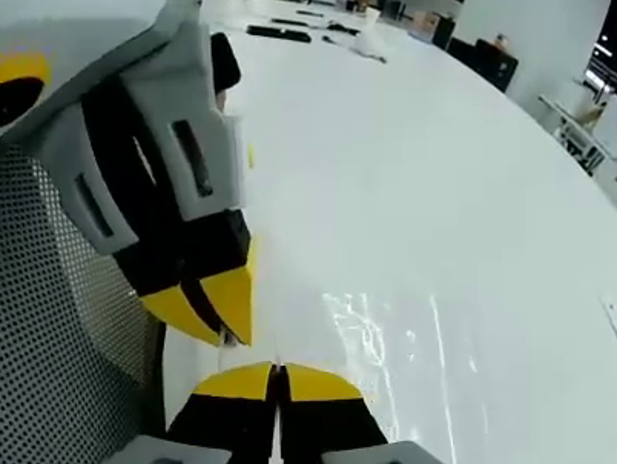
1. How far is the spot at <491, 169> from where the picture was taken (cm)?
49.9
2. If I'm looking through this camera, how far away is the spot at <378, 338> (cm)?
23.2
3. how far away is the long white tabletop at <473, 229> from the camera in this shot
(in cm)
36.0
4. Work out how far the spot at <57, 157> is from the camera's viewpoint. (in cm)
8.8
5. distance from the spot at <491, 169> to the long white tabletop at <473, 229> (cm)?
21.2
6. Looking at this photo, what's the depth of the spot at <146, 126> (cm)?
9.1
